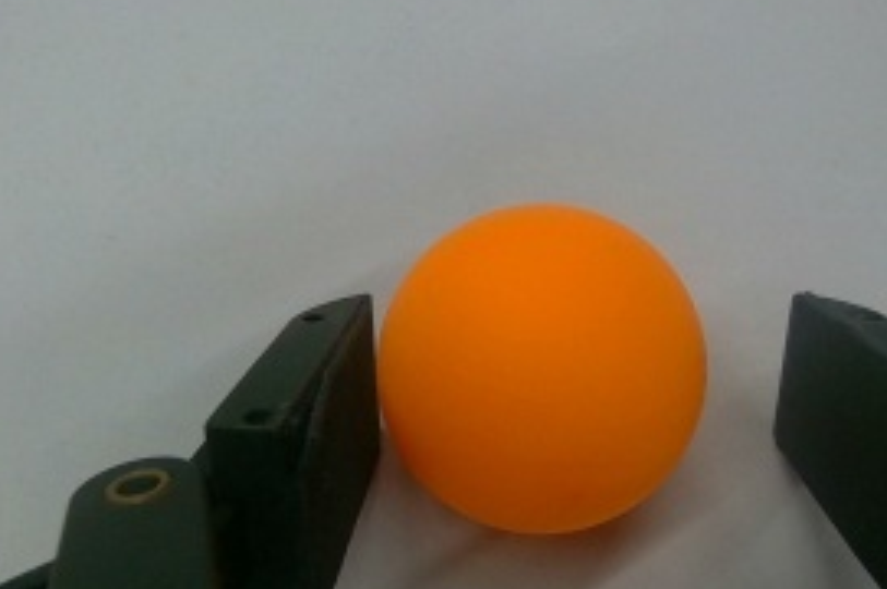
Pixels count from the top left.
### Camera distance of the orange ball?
7.6 centimeters

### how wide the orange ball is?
3.7 centimeters

